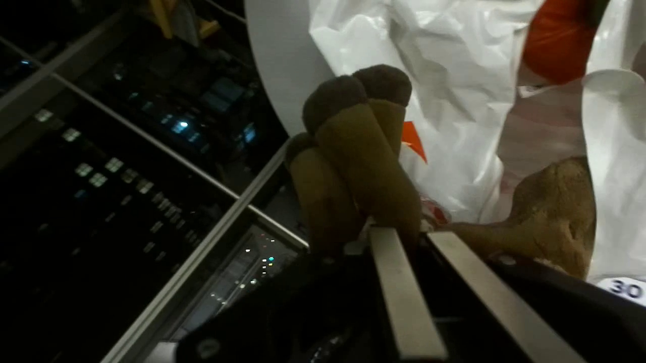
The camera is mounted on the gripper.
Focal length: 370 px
What's the camera's distance to the brown plush moose at (371, 166) in mm? Number only.
146
How far away does the point at (413, 231) sit from the point where this was shot in mm? Number only.
145
distance camera the point at (410, 281)
[mm] Number only.
100
Which has more distance from the camera: the point at (387, 242) or the point at (520, 342)?
point at (387, 242)
Compute the norm of the vector from the point at (413, 231) to the brown plush moose at (371, 166). [mm] Number only.
30
How far away from the viewer does the point at (519, 314) sit in mm? Number only.
87
How far back from the lens is the point at (521, 309) in mm? Number only.
89
Depth to the point at (350, 253), please. [mm] Number only.
123
